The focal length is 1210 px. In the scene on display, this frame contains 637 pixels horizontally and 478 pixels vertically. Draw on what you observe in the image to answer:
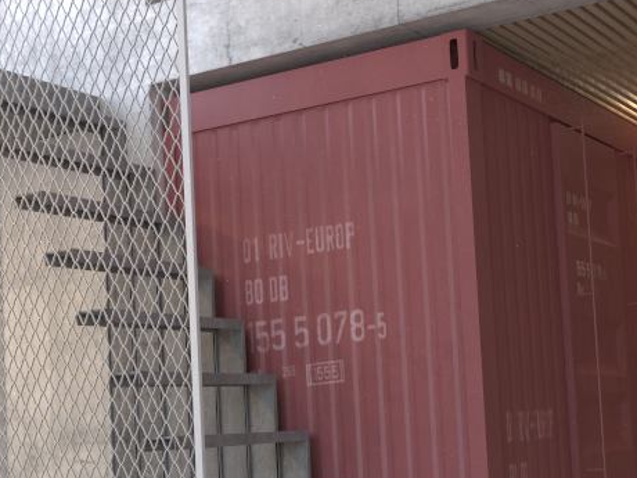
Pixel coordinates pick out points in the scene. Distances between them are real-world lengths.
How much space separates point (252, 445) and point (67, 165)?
5.70ft

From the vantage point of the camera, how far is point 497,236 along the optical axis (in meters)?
5.99

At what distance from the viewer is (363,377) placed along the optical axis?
19.7 ft

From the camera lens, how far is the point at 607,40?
20.7 feet

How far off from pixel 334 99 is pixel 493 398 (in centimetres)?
174

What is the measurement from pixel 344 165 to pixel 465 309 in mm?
1034

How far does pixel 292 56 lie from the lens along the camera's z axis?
642 cm

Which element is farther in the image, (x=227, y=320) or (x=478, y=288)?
(x=227, y=320)

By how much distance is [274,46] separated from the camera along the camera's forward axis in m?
6.39

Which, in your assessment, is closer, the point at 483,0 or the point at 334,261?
the point at 483,0

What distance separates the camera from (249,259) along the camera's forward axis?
6.49 meters

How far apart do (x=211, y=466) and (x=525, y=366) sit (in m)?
1.72

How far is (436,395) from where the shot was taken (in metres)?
5.77

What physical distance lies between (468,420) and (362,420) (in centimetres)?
61

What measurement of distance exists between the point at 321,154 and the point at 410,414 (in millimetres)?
1424

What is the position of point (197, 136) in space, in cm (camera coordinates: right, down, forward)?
(-65, -55, 678)

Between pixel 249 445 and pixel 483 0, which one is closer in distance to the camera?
pixel 483 0

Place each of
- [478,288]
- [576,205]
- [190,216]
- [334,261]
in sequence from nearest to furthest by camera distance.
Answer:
[190,216] < [478,288] < [334,261] < [576,205]

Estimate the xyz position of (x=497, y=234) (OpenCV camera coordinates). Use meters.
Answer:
(0.89, -0.02, 5.99)

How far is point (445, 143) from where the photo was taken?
5.89m

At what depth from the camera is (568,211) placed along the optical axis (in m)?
6.75

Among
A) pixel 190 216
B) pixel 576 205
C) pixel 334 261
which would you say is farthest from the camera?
pixel 576 205

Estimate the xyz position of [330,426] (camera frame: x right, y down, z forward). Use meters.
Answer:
(0.06, 0.94, 6.09)
